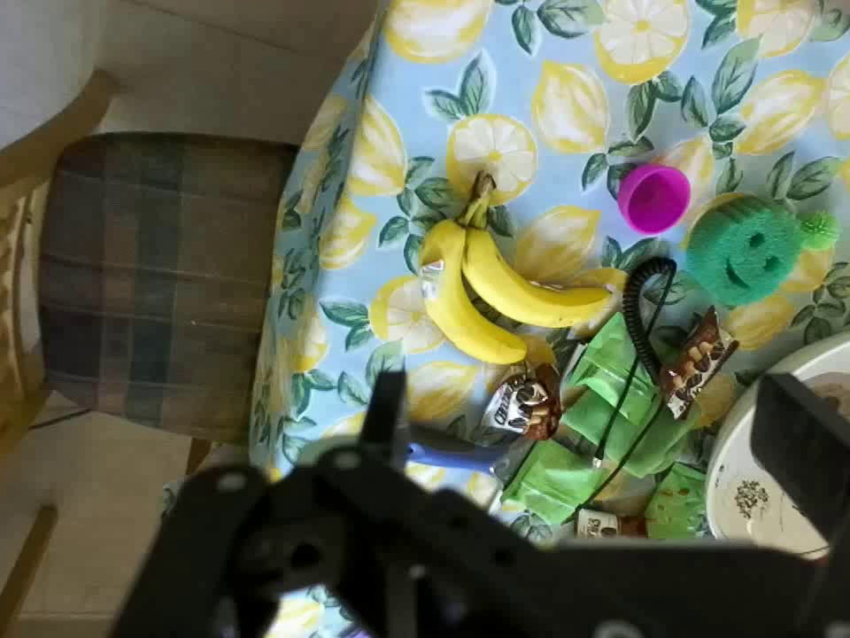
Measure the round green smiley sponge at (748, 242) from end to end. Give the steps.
Actual span: about 9.8 cm
Endpoints: (704, 287), (785, 206)
Span in the image = sqrt((785 - 704)^2 + (287 - 206)^2) = 115 px
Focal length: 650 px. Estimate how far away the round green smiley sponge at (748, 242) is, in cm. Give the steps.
Depth = focal length * actual span / span in the image = 650 * 9.8 / 115 = 55.4 cm
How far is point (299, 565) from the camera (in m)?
0.11
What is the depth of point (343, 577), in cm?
11.7
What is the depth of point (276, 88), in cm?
117.3
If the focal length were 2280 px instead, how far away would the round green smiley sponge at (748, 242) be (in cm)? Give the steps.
Depth = focal length * actual span / span in the image = 2280 * 9.8 / 115 = 194.3 cm
